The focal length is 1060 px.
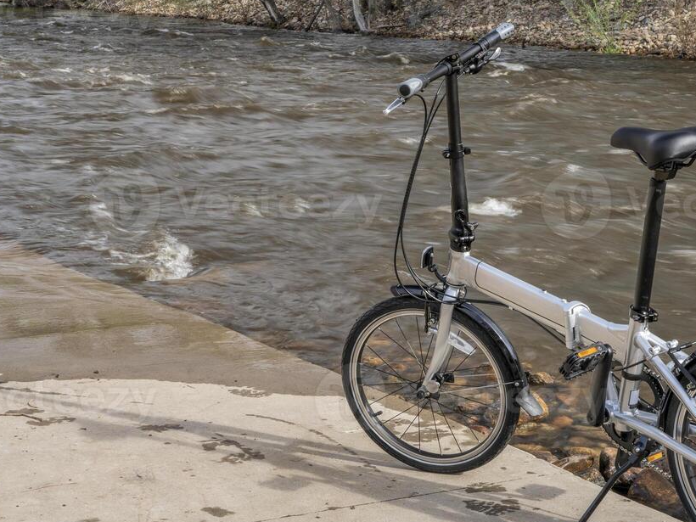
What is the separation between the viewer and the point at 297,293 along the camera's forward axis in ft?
21.4

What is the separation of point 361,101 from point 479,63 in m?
11.5

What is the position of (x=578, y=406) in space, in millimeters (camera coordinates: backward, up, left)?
(-4789, -664, -1049)

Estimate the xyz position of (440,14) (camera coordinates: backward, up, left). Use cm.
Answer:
(-2607, 614, -229)

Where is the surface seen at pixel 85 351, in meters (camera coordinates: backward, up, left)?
(-5.21, -0.44, 1.26)

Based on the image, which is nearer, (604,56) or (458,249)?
(458,249)

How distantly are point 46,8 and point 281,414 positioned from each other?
38.8 m

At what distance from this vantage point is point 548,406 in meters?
4.79

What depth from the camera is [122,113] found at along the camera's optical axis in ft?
46.2

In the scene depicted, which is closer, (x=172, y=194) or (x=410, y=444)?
(x=410, y=444)

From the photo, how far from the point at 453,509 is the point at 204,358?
1.96 m

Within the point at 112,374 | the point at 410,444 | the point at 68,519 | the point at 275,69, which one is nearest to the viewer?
the point at 68,519

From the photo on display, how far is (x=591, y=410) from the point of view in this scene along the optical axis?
11.5ft

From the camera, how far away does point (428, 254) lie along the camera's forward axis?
3.80m

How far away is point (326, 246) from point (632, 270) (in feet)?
7.13

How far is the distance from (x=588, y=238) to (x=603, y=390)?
4.68 metres

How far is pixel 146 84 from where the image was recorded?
1681 cm

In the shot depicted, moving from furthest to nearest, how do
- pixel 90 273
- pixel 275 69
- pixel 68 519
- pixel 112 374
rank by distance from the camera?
pixel 275 69 > pixel 90 273 > pixel 112 374 > pixel 68 519

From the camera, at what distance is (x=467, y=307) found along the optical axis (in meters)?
3.82

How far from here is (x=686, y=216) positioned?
866 cm

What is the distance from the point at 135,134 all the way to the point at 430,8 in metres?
15.6

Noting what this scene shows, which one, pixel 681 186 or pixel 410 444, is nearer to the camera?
pixel 410 444

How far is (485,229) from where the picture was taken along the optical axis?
8244 mm
